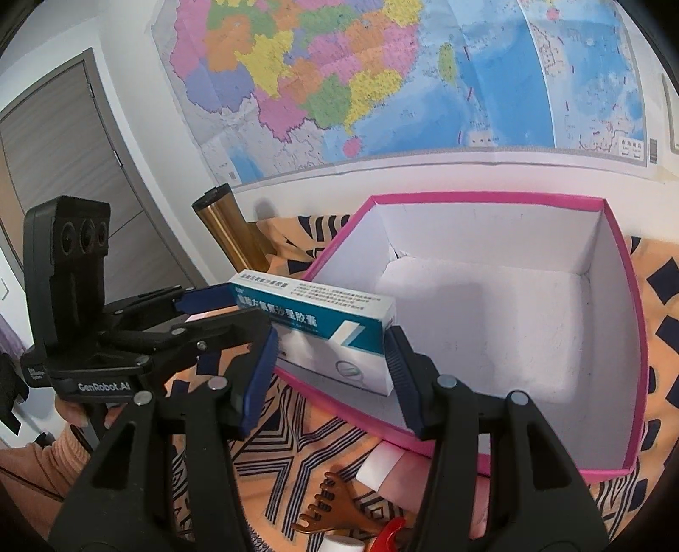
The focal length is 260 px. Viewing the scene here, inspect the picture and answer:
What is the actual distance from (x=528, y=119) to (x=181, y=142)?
836 mm

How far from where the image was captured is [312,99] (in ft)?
1.04

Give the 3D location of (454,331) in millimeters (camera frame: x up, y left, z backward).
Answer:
(-66, -133, -252)

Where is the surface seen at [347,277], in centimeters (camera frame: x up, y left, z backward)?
(-0.9, -1.9, -29.9)

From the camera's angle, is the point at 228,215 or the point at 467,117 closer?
the point at 467,117

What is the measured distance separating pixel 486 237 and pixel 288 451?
0.31m

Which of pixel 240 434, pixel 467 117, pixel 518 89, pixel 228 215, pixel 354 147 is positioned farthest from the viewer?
pixel 228 215

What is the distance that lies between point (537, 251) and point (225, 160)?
636 mm

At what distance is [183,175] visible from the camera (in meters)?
0.78

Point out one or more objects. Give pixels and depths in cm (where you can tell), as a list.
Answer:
- brown comb (331, 510)
- pink box (487, 195): 22.6 cm
- medicine box (314, 322)

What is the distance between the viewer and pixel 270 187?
1.718ft

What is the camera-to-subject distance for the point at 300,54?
270mm

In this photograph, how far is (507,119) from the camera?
0.626 ft

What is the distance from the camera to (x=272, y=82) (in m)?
0.33

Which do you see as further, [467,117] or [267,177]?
[267,177]

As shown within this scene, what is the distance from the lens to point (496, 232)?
9.64 inches

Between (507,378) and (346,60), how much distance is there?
391 millimetres

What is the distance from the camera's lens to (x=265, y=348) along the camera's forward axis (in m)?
0.10
